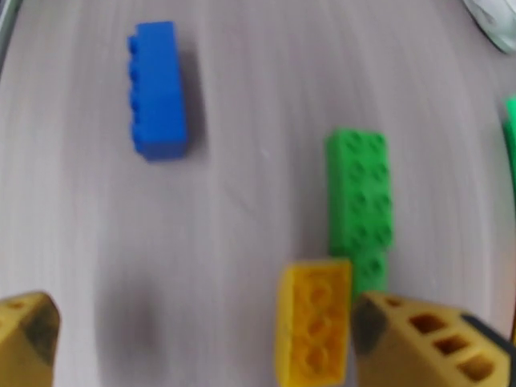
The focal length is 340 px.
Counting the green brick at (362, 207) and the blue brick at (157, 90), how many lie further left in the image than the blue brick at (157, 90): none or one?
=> None.
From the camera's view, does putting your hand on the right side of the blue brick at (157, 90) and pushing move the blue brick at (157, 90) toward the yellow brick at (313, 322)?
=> No.
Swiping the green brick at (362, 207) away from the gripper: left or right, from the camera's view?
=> Right.
